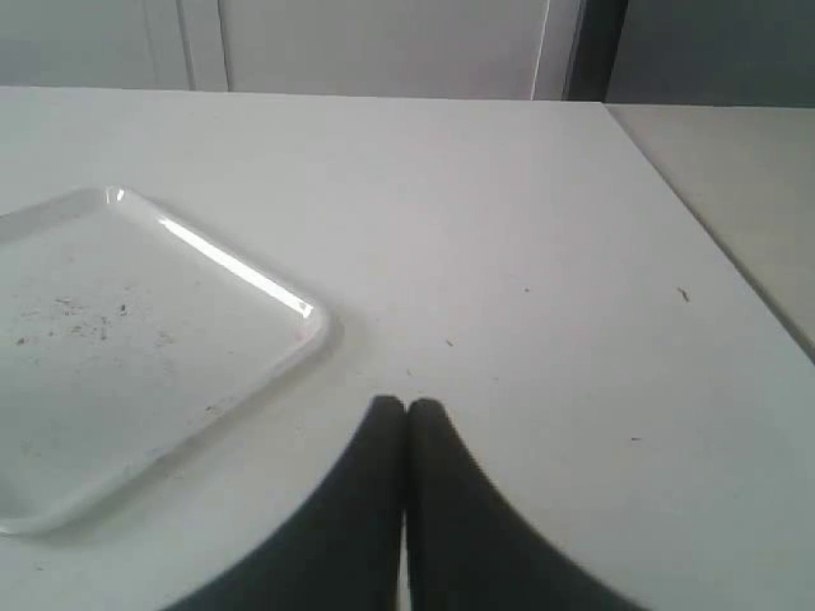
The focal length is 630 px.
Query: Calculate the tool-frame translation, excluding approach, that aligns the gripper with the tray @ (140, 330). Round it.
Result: Left 6 inches; down 3 inches
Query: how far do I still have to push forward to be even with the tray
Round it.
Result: 9 inches
